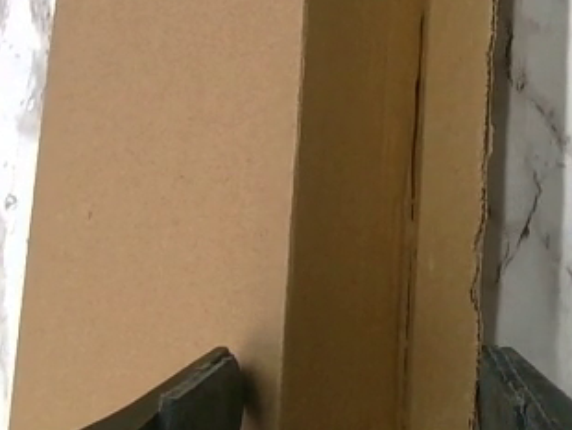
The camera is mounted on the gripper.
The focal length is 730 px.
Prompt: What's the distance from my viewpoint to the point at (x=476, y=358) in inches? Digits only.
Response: 5.7

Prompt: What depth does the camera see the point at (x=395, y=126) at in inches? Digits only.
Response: 6.8

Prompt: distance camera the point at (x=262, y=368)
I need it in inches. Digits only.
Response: 5.8

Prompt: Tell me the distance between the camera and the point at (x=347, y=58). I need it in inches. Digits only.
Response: 6.5

